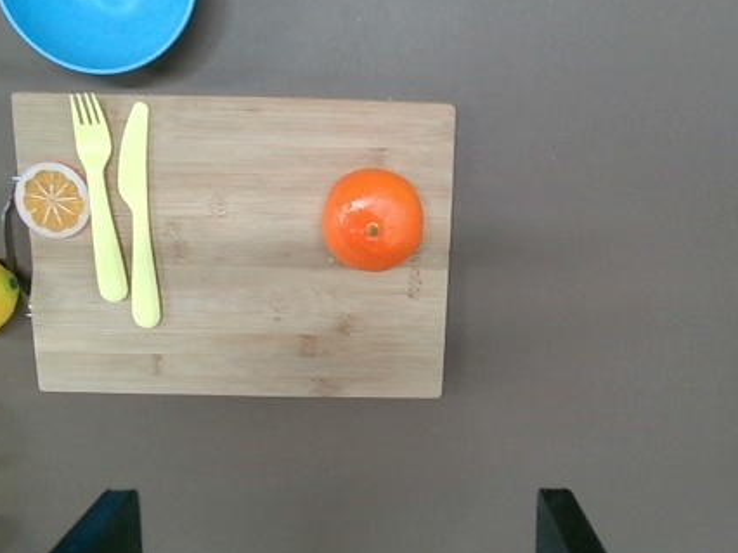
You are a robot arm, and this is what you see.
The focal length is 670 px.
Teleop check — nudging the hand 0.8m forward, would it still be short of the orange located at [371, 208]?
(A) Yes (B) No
B
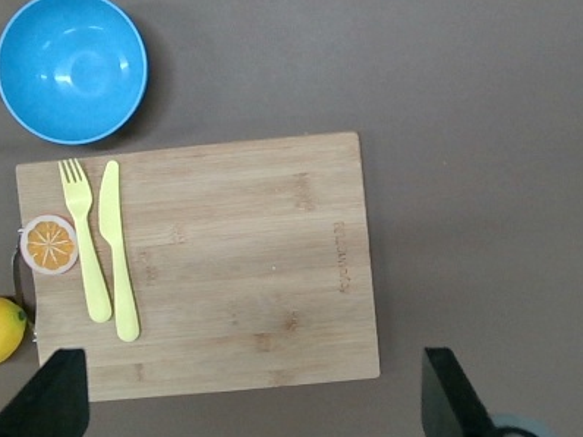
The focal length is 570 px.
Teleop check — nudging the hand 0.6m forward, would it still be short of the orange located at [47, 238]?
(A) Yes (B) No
B
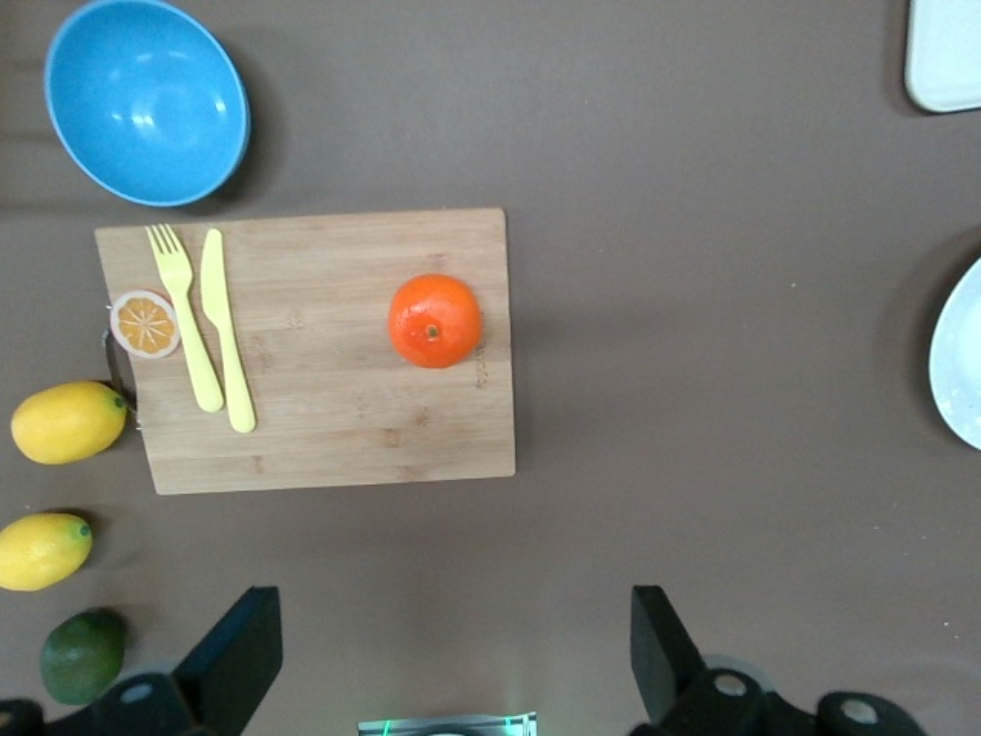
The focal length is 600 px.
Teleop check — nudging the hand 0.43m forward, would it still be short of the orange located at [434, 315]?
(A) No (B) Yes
A
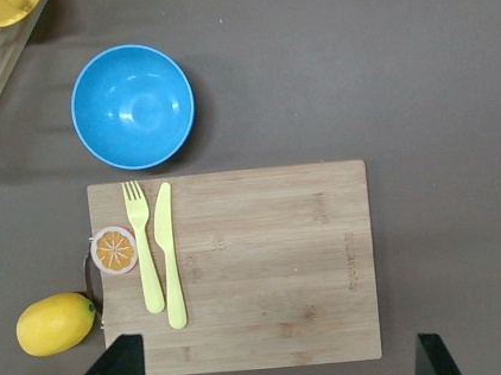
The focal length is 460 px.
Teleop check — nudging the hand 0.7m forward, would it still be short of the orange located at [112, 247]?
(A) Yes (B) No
B
